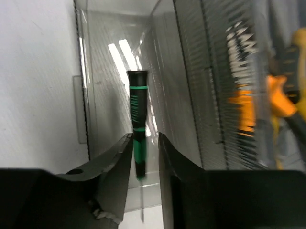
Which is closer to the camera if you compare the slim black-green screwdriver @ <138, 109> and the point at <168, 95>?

the slim black-green screwdriver @ <138, 109>

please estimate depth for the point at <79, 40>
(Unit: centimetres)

22.6 centimeters

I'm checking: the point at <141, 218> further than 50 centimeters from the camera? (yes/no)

no

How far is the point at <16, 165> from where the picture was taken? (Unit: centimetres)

22.0 centimeters

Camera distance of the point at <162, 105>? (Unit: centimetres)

26.2 centimeters

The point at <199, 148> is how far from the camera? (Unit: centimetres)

21.6 centimeters

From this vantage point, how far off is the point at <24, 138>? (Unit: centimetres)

21.9 centimeters

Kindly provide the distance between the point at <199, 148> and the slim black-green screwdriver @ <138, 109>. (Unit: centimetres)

11.2 centimeters

